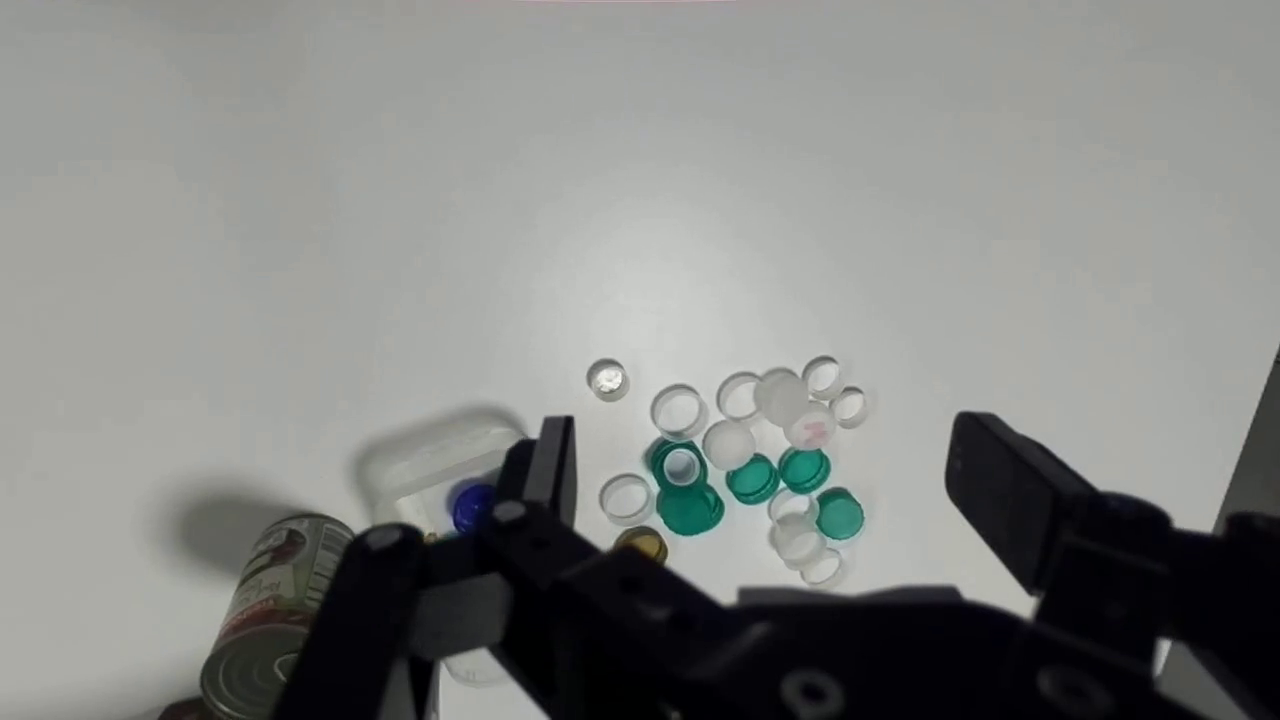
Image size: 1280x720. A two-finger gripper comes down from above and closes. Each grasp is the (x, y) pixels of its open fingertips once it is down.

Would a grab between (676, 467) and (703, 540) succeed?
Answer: No

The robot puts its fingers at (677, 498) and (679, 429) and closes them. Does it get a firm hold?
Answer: No

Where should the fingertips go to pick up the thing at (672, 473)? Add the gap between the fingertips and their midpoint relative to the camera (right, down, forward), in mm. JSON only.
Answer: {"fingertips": [[642, 522], [736, 484]], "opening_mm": 80, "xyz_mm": [47, 114, 538]}

